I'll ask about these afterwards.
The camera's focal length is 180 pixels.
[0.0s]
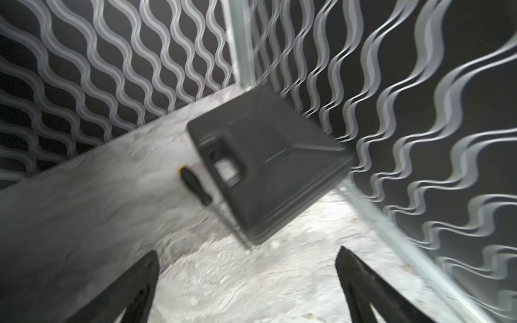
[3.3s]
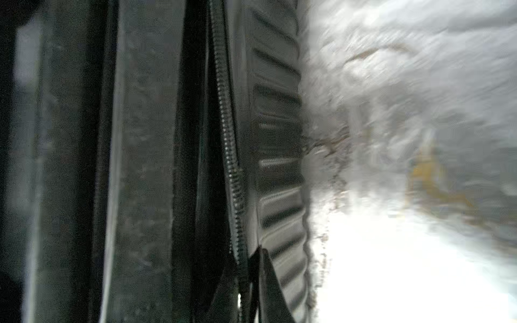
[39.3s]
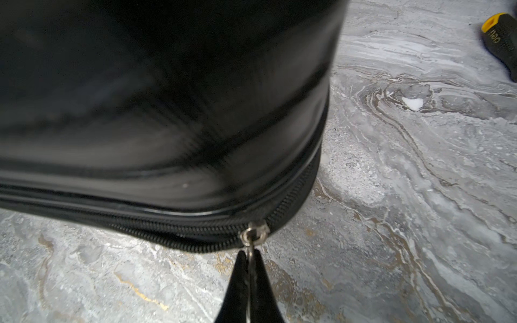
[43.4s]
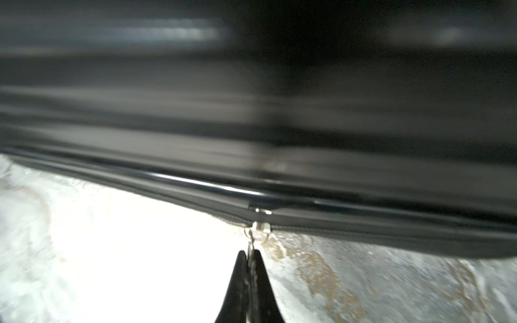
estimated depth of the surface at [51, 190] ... 24.5 cm
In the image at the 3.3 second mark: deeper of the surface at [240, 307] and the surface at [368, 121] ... the surface at [368, 121]
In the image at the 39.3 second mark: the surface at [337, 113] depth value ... 22.3 cm
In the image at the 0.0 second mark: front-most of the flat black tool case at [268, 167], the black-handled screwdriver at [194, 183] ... the flat black tool case
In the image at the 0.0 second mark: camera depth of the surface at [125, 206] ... 32.3 cm
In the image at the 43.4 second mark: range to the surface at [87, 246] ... 20.8 cm
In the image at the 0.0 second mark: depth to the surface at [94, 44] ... 34.3 cm
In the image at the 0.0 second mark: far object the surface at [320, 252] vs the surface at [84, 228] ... the surface at [84, 228]
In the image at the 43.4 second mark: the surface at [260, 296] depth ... 6.6 cm
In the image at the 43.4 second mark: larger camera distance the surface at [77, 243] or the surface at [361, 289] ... the surface at [77, 243]
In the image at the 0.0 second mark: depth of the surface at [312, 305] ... 21.9 cm
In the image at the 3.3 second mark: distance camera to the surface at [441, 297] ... 9.7 cm
